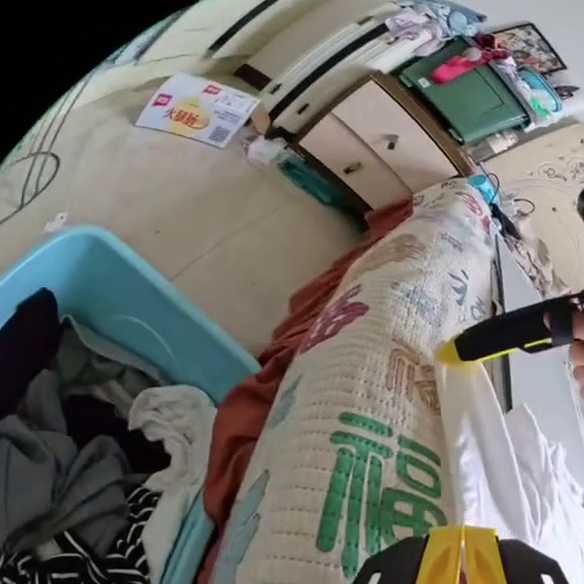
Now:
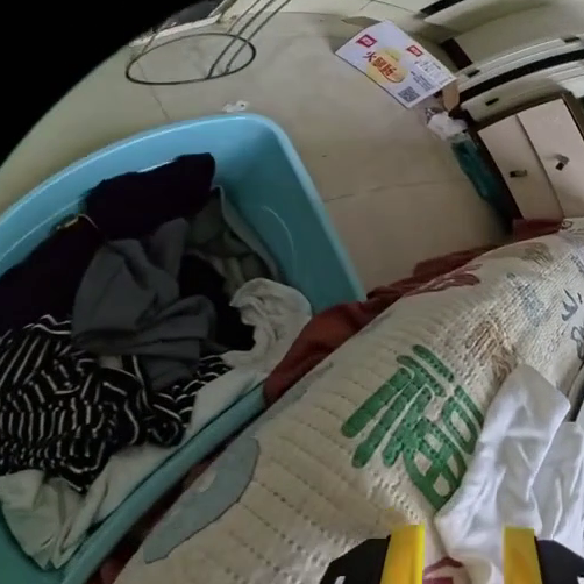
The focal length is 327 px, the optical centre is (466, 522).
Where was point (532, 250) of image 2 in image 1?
[402, 246]
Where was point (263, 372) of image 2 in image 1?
[194, 485]
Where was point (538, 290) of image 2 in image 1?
[425, 287]
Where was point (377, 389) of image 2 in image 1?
[328, 484]
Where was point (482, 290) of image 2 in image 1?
[375, 316]
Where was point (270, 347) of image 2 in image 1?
[187, 454]
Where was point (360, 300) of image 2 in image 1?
[255, 372]
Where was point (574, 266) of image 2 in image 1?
[447, 245]
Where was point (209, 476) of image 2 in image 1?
out of view
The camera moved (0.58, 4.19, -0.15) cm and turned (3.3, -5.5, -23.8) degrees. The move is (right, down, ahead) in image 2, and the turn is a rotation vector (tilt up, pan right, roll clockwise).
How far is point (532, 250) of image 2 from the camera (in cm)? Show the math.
In image 1: (402, 246)
Lens distortion: too large to triangulate
Estimated depth ≈ 37.7 cm
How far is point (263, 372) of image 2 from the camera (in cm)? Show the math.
In image 1: (194, 485)
Lens distortion: too large to triangulate
Estimated depth ≈ 33.6 cm
